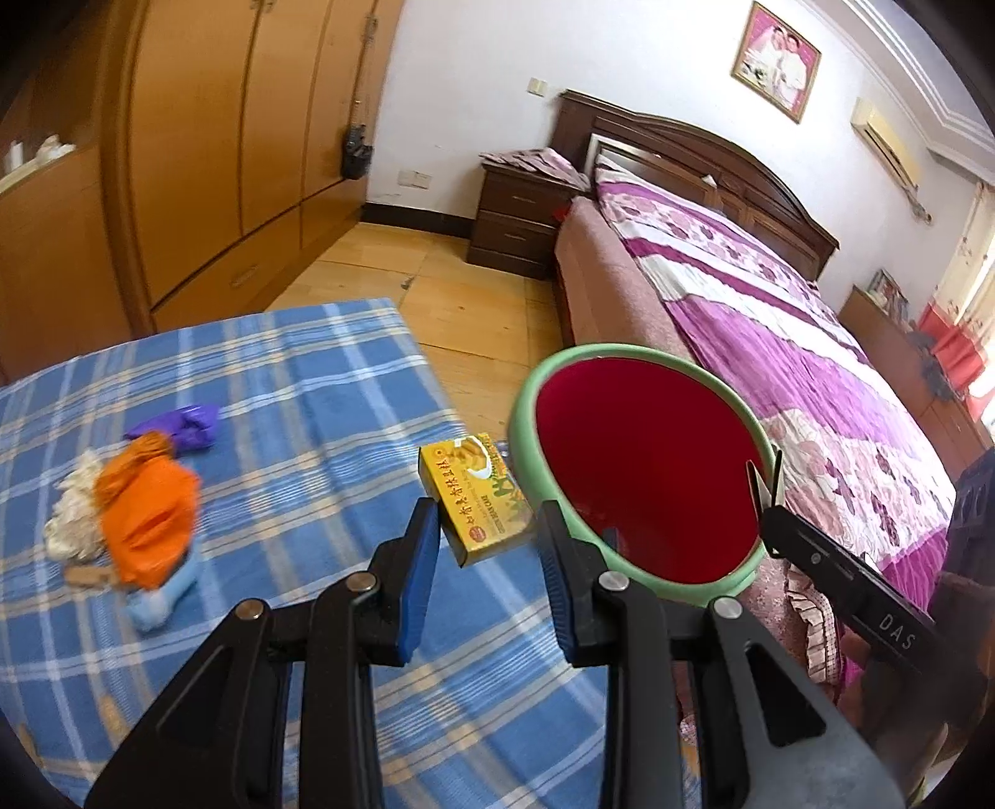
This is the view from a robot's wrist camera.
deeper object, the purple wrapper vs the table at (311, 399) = The table
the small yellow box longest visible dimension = 1.6 inches
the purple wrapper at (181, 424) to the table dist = 4.0 inches
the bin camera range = 9.6 inches
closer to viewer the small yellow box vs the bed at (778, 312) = The small yellow box
